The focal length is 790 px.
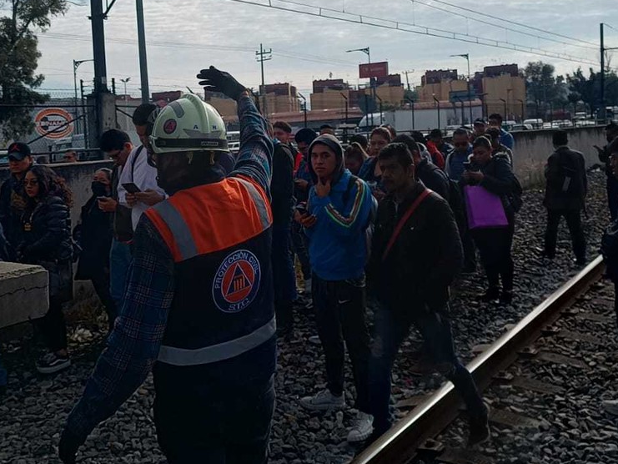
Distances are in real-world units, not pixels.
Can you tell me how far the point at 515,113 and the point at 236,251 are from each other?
62746mm

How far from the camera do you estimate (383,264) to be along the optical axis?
4.87m

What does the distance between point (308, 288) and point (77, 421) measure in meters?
6.71

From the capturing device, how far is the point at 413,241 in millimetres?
4801

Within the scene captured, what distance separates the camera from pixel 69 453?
8.76ft

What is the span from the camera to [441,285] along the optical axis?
189 inches

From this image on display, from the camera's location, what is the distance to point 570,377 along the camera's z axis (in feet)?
20.2

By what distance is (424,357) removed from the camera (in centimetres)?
676

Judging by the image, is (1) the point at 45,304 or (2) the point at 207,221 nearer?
(2) the point at 207,221

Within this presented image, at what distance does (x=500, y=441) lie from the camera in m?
4.98

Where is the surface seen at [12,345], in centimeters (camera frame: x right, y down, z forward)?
(-268, 102, 709)

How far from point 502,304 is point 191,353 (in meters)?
6.45

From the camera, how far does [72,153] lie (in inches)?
578

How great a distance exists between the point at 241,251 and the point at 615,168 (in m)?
3.23

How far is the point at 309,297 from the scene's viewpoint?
8.87 m

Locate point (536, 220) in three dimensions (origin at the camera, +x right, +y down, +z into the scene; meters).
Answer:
(4.27, -0.23, 15.06)

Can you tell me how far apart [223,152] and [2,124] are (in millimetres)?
17062

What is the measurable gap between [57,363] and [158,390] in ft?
13.3

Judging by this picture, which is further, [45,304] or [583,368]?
[583,368]

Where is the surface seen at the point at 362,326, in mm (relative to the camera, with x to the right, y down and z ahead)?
(356, 632, 5402)

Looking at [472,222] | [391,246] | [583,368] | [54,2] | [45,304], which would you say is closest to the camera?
[45,304]

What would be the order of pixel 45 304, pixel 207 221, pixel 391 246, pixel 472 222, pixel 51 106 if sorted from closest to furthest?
pixel 207 221 < pixel 45 304 < pixel 391 246 < pixel 472 222 < pixel 51 106
